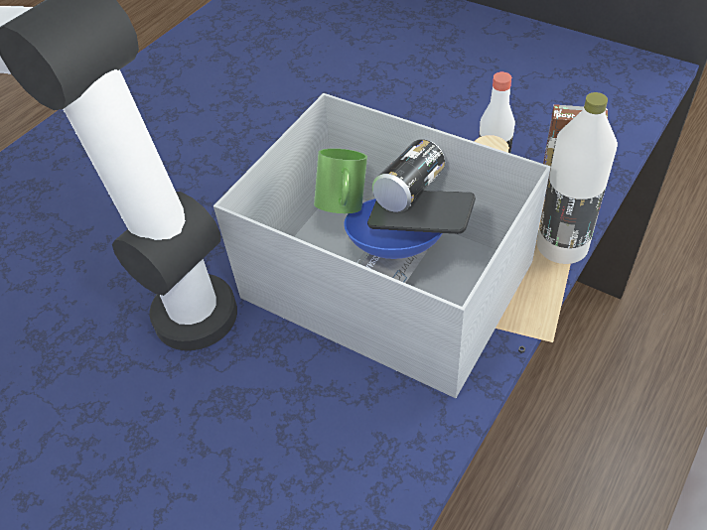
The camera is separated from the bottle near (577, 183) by 109.0 centimeters.
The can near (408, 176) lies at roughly 106.1 centimeters from the camera.
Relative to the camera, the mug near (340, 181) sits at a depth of 108.8 centimeters.
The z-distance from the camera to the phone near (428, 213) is 106.9 centimeters.
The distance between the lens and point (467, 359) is 104.7 centimeters.
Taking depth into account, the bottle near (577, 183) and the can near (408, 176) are 25.9 centimeters apart.
